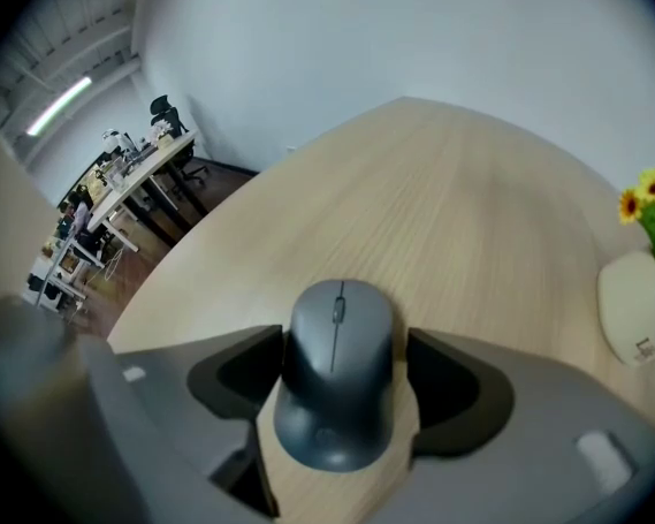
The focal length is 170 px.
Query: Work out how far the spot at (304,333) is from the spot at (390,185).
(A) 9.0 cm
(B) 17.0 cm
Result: B
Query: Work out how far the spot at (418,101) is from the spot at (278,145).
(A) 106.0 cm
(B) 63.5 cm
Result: A
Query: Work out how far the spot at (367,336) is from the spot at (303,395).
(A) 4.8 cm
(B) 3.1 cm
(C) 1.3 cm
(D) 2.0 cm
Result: A
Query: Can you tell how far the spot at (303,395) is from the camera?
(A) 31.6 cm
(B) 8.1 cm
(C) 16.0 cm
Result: B
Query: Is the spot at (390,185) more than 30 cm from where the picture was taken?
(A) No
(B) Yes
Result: A
